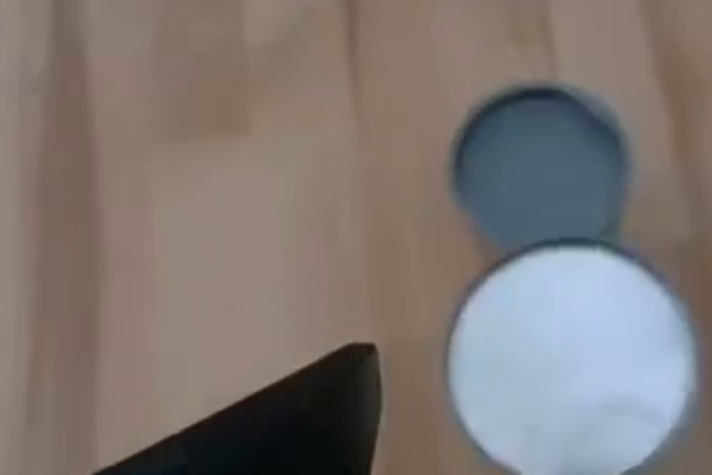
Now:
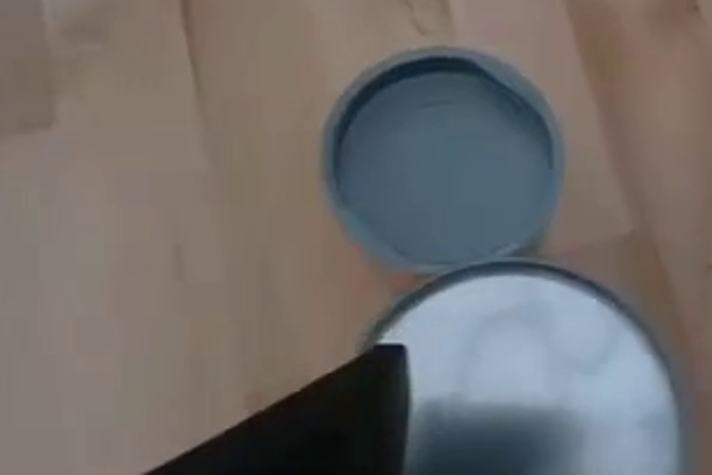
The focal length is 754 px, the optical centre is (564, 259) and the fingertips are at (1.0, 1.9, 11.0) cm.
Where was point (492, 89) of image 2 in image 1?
[581, 115]
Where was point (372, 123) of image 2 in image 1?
[487, 138]
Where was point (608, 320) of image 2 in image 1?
[652, 289]
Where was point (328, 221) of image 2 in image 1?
[449, 213]
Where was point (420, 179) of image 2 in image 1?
[521, 181]
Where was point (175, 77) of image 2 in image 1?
[338, 94]
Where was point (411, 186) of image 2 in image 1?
[513, 186]
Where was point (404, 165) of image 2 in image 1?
[510, 170]
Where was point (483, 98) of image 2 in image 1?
[574, 122]
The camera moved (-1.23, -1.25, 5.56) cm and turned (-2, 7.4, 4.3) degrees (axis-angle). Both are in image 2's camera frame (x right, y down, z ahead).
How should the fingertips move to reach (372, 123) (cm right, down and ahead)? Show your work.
Match in image 1: (487, 138)
Lens distortion: small
With the camera's turn undone = (487, 138) rotated by (2, -7.4, -4.3) degrees = (376, 118)
Disparity in y = 118 − 123 = -5 px, too small to triangulate
Depth ≈ 20.3 cm
Right of the camera = (x − centre x) × depth / focal length = (372 − 564) × 20.3 / 754 = -5.2 cm
Down from the camera = (y − centre y) × depth / focal length = (123 − 259) × 20.3 / 754 = -3.7 cm
From the fingertips = (right, down, depth) − fingertips = (-5.2, -3.7, 20.3) − (1.0, 1.9, 11.0) = (-6.2, -5.6, 9.3) cm
Would closing now pinch that exact spot? no
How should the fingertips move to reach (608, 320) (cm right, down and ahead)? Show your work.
Match in image 1: (652, 289)
Lens distortion: small
With the camera's turn undone = (652, 289) rotated by (2, -7.4, -4.3) degrees = (555, 260)
Disparity in y = 260 − 320 = -60 px
Pixels from centre = 260 − 259 = 1 px
Depth = (focal length × move down − pixels from centre × move ahead) / disparity = (754 × (-1.25) − 1 × 5.56) / (-60) = (-942.5 − 5.56) / (-60) = -948.06 / (-60) = 15.8 cm
Right of the camera = (x − centre x) × depth / focal length = (608 − 564) × 15.8 / 754 = 0.9 cm
Down from the camera = (y − centre y) × depth / focal length = (320 − 259) × 15.8 / 754 = 1.3 cm
From the fingertips = (right, down, depth) − fingertips = (0.9, 1.3, 15.8) − (1.0, 1.9, 11.0) = (-0.1, -0.6, 4.8) cm
Would closing now pinch that exact spot? no
